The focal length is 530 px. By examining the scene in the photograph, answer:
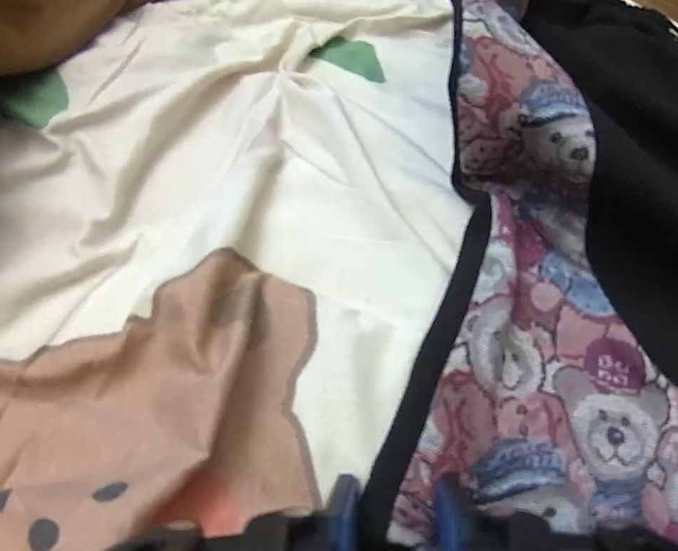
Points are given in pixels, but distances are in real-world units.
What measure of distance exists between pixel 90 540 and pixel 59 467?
0.037 m

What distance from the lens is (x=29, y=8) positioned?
0.660 ft

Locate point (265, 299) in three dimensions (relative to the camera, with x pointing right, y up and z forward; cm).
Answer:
(-2.5, -0.8, 17.9)

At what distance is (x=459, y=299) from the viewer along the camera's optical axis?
0.171 meters

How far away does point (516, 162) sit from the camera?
0.648 feet

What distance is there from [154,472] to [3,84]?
0.687 feet

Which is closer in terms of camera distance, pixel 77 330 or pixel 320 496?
pixel 320 496

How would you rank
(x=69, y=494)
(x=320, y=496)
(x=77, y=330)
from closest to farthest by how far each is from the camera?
(x=69, y=494) → (x=320, y=496) → (x=77, y=330)

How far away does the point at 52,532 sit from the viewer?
0.376 ft

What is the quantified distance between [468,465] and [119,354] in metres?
0.119

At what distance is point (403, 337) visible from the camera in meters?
0.178

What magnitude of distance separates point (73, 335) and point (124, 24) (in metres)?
0.192

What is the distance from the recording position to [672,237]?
7.28 inches

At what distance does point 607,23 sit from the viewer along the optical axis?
316 mm

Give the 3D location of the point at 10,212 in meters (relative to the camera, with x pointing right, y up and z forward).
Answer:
(-0.139, 0.032, 0.189)

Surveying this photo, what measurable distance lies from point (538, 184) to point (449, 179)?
0.040 metres

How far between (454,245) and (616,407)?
0.088 meters

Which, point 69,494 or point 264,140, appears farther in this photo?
point 264,140

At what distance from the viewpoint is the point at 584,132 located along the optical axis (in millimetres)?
180

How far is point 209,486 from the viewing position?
0.138 metres

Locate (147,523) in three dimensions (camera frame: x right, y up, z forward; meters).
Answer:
(-0.053, -0.064, 0.121)

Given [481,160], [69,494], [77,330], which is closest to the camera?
[69,494]

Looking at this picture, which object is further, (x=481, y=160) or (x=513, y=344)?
(x=481, y=160)
